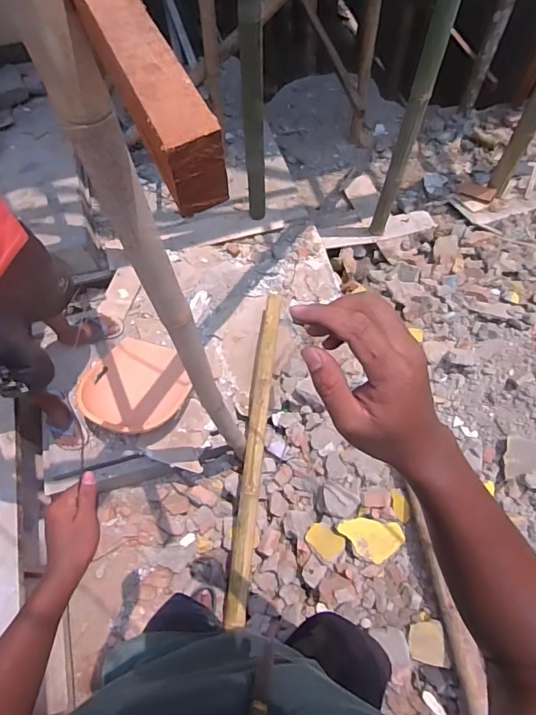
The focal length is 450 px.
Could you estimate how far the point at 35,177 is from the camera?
2.059 m

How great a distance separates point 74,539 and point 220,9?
200.7 cm

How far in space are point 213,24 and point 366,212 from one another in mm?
1028

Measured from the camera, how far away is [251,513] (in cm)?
144.5

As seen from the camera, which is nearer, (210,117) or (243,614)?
(210,117)

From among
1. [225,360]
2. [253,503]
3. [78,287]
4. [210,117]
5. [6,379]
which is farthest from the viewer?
[78,287]

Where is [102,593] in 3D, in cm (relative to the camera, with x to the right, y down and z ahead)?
(-58.6, 83.8, 158.1)

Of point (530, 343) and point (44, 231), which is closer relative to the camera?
point (530, 343)

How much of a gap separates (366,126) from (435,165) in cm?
47.2

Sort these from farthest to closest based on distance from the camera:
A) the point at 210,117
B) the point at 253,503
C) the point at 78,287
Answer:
1. the point at 78,287
2. the point at 253,503
3. the point at 210,117

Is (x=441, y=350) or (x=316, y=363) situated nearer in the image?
(x=316, y=363)

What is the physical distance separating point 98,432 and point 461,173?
2.113m

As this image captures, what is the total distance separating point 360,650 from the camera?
2.502ft

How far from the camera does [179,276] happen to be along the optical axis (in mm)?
1845

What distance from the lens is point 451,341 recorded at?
1587 millimetres

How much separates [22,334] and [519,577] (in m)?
1.288

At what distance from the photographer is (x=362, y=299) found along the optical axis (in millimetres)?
308

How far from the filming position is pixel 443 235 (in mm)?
2037

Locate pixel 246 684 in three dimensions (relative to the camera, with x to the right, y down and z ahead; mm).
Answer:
(-17, 253, 345)

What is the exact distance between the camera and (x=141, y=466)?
5.508ft

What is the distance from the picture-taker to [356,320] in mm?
289

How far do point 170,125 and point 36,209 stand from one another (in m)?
1.955

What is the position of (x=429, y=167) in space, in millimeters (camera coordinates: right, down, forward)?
(843, -987, 2343)
